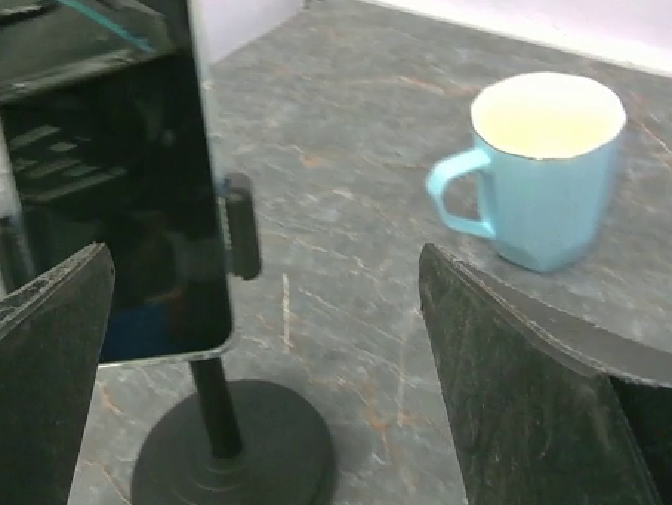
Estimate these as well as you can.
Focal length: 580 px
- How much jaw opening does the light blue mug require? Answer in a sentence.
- I'd put it at 9.5 centimetres.
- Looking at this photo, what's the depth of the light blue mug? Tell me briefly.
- Maybe 31.1 centimetres.
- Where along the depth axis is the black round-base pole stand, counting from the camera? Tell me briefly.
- Depth: 32.1 centimetres.
